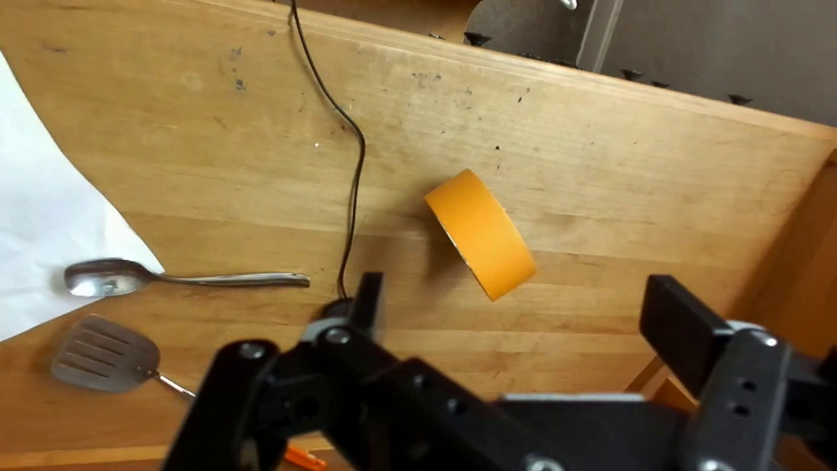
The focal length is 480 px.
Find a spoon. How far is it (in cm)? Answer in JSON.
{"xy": [222, 280], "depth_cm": 45.9}
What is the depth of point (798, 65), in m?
0.721
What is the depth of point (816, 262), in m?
0.604
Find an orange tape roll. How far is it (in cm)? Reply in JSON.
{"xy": [482, 236], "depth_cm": 40.4}
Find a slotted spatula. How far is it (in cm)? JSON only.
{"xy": [104, 354], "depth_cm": 44.7}
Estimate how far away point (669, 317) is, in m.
0.142
